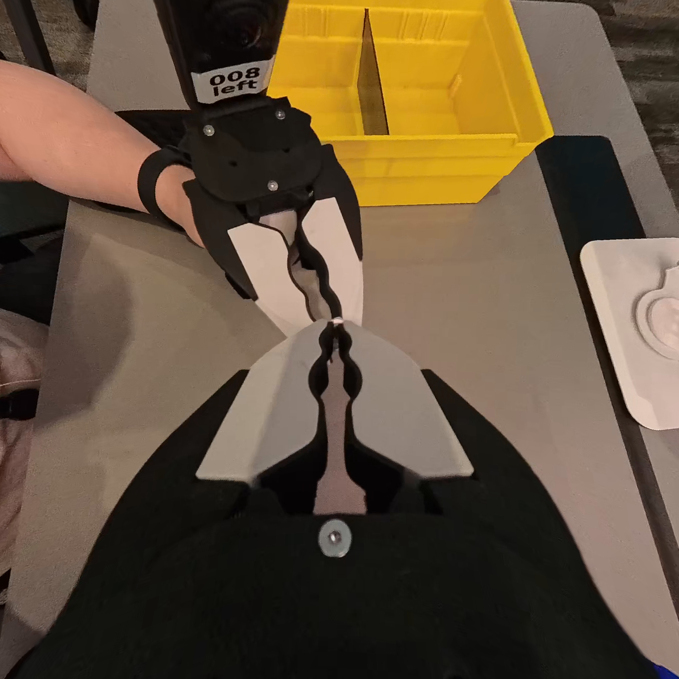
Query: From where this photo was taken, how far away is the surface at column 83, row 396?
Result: approx. 270 mm
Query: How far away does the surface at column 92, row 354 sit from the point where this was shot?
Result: approx. 280 mm
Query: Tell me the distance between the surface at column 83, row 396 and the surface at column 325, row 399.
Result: approx. 229 mm
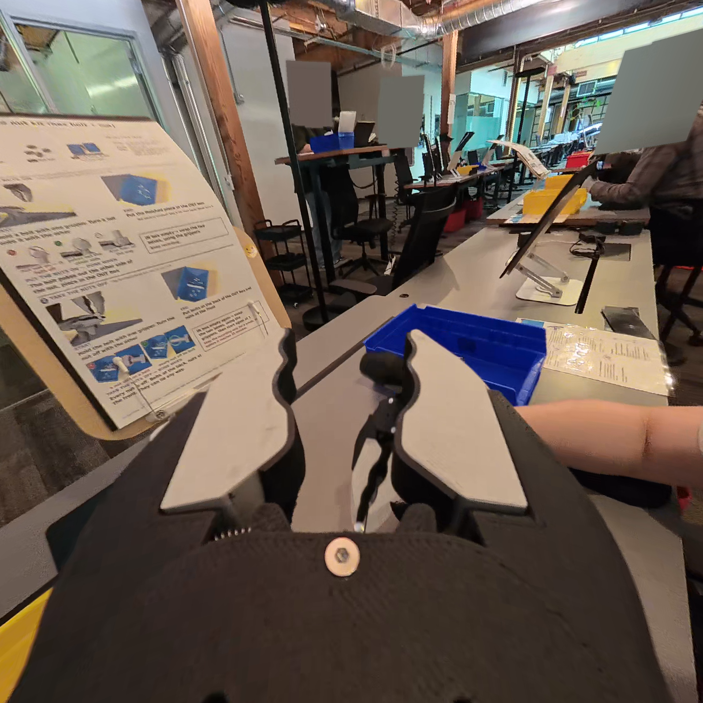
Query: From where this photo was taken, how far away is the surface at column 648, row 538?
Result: approx. 346 mm
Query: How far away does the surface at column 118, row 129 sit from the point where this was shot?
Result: approx. 457 mm
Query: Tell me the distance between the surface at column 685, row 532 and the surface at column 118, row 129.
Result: approx. 1046 mm
